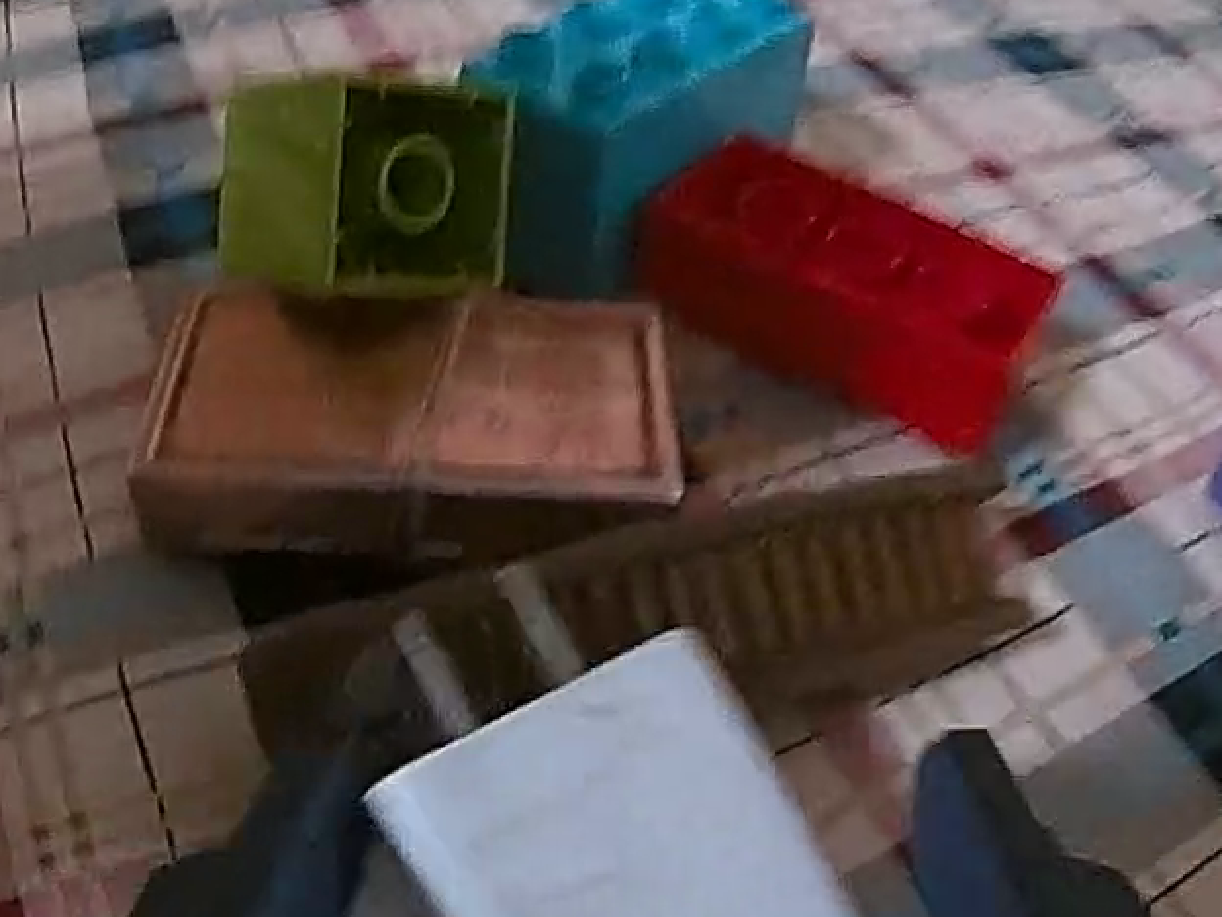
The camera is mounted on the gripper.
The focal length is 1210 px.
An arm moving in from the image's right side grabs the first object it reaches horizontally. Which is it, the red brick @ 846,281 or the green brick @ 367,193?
the red brick

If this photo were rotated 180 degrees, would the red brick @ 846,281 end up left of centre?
yes

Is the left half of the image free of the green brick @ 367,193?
no

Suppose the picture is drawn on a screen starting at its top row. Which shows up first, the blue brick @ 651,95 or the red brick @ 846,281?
the blue brick

